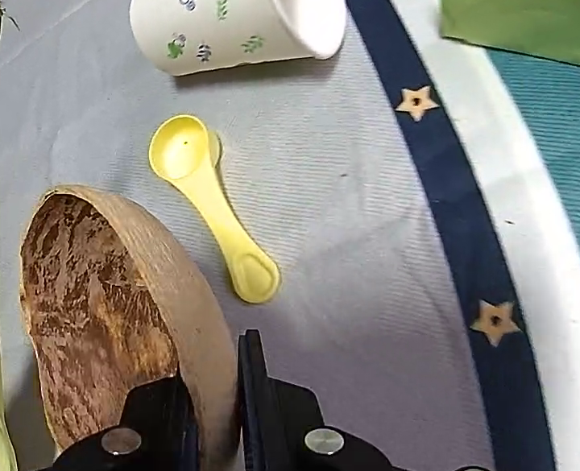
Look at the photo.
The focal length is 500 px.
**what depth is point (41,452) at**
It's 22.3 centimetres away.

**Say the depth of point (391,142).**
Around 19.3 centimetres.

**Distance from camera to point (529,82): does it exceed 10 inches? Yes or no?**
No.

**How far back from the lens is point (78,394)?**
Estimated at 14.7 centimetres.

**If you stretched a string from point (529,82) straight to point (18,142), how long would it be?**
I get 31.7 centimetres.

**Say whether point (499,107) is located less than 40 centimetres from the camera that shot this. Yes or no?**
Yes.

